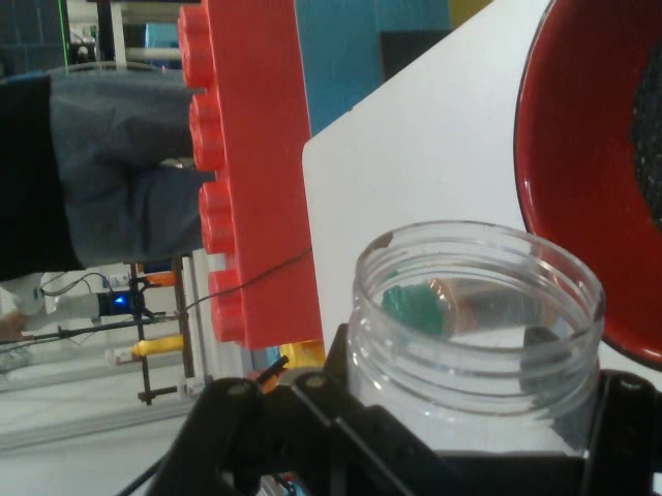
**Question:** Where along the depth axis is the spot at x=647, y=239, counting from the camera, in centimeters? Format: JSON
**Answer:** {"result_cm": 26.2}

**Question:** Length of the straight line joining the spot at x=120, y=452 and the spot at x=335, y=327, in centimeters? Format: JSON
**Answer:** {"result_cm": 191.8}

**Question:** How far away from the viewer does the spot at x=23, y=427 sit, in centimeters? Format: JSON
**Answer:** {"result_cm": 268.9}

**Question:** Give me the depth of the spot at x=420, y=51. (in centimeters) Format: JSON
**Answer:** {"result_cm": 106.9}

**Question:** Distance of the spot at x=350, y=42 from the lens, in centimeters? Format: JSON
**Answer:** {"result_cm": 106.5}

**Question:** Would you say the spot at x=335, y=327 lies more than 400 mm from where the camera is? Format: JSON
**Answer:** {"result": true}

